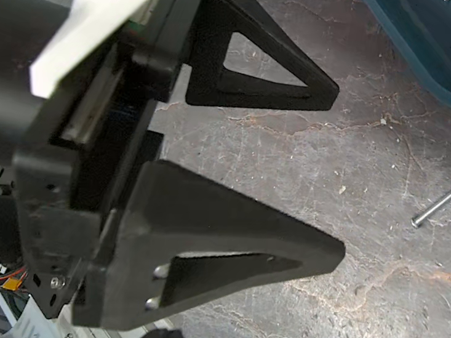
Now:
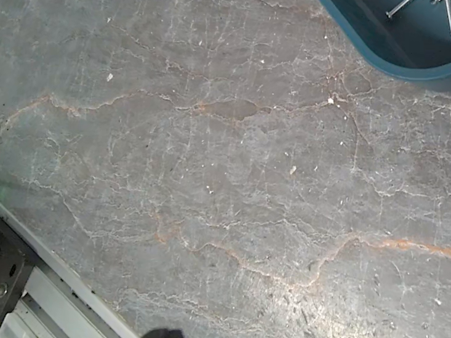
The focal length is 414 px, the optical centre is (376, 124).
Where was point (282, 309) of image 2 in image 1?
[327, 332]
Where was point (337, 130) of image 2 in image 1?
[389, 152]
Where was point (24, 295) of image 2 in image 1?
[79, 289]
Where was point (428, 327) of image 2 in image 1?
out of view
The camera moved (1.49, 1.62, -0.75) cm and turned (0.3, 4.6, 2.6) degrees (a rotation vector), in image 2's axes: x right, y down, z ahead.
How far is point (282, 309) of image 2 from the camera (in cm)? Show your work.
In image 1: (327, 332)
Lens distortion: small, but non-square pixels can throw off triangulation
Estimated depth ≈ 28.6 cm
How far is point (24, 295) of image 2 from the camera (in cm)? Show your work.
In image 1: (79, 289)
Lens distortion: small, but non-square pixels can throw off triangulation
Estimated depth ≈ 37.6 cm
